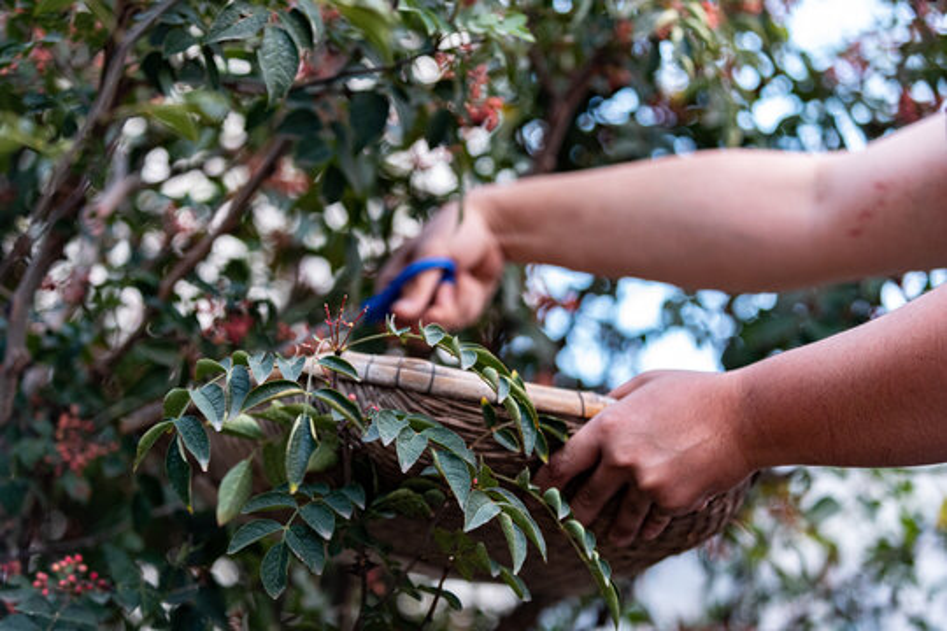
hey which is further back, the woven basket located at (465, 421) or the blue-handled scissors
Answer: The blue-handled scissors
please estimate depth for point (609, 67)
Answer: About 6.7 feet
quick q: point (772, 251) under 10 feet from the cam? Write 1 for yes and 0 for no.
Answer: 1
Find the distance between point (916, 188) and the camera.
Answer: About 5.2 feet
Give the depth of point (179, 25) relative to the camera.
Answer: About 4.6 feet
